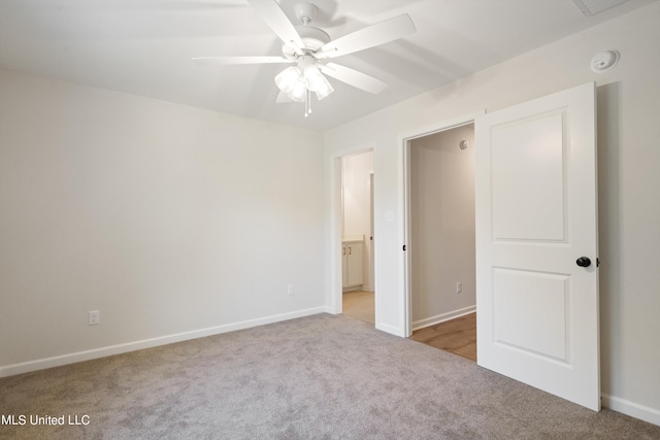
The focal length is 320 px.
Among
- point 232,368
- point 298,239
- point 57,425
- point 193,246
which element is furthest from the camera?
point 298,239

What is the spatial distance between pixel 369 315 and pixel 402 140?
222cm

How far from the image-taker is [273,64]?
2451mm

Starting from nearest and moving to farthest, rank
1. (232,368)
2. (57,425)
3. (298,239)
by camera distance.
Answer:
(57,425) < (232,368) < (298,239)

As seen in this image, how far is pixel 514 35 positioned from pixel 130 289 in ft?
12.2

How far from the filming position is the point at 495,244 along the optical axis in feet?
8.06

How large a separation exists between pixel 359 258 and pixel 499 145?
359cm

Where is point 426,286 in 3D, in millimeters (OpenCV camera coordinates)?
(1114, 774, 3664)

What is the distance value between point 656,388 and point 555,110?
176cm

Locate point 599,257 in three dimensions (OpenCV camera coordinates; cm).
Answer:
(174, 24, 204)

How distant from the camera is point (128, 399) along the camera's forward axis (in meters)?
2.12

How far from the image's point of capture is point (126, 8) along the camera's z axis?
1.81 meters

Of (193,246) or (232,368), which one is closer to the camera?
(232,368)

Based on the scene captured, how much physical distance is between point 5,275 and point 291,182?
2.72 metres

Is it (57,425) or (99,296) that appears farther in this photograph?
(99,296)

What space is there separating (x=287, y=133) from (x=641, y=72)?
3.19m

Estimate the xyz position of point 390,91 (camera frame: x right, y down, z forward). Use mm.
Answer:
(572, -1222, 3008)

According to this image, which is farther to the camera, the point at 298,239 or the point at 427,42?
the point at 298,239

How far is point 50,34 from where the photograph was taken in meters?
2.06

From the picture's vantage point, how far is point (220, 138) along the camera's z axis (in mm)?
3490

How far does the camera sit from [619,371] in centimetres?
195

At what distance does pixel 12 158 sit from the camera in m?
2.53

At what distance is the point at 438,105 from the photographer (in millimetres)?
2938
